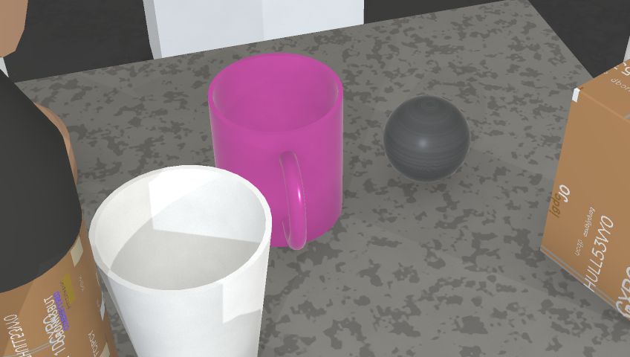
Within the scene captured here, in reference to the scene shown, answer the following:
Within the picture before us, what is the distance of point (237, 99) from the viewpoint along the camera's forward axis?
59.9cm

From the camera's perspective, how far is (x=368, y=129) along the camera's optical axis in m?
0.679

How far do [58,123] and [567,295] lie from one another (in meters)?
0.345

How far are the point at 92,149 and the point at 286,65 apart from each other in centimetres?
16.4

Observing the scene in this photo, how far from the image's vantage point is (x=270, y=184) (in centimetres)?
55.8

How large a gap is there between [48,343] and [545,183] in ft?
1.183

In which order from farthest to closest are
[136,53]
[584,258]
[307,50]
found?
[136,53]
[307,50]
[584,258]

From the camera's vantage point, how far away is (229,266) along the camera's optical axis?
0.520m

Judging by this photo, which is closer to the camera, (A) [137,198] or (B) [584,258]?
(A) [137,198]

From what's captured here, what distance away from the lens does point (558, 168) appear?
54.1 cm

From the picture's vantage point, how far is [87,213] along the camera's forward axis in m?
0.619

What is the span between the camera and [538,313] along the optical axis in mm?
552

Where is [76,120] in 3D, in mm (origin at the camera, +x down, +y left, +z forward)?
(-43, 174, 691)

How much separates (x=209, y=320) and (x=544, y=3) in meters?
1.702

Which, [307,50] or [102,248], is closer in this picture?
[102,248]

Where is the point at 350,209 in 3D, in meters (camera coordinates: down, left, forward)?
(0.020, -0.023, 0.618)

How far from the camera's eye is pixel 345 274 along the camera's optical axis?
0.576 m

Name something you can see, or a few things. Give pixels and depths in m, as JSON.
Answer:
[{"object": "cup", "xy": [185, 251], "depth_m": 0.519}]
